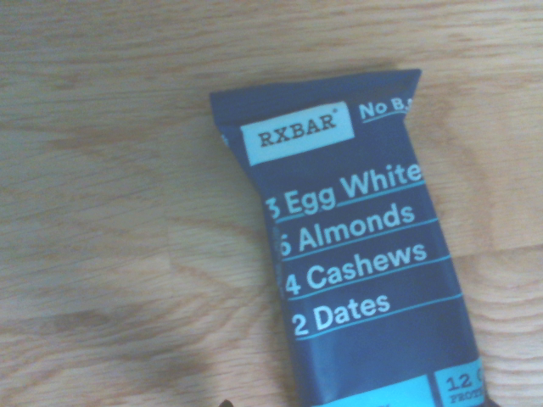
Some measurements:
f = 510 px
Operator: Is point (415,310) nearer to the camera than point (373,50), or the other way round? Tell me briefly.
Robot: point (415,310)
Operator: please estimate depth for point (482,287)
Tell me briefly.
Robot: Around 168 millimeters.
Operator: how far point (447,306) from point (415,310)
Tell me briefly.
Robot: Looks like 9 millimeters.
Operator: Compute the depth of point (447,306) in camera coordinates. Tell me briefly.
Robot: Maybe 149 millimeters.
Operator: Estimate the camera's range to point (209,125). Tell me briefly.
Robot: 171 millimeters or so.
Operator: Please tell me the depth of point (143,192) as seen from the camera. Tell me briefly.
Robot: Roughly 169 millimeters.
Operator: I want to know how far point (361,119) is from the camera. Tell me briefly.
Robot: Estimated at 154 millimeters.
Operator: Let me check the distance from point (482,287) to point (361,119). Answer in a sentence.
Robot: They're about 69 millimeters apart.
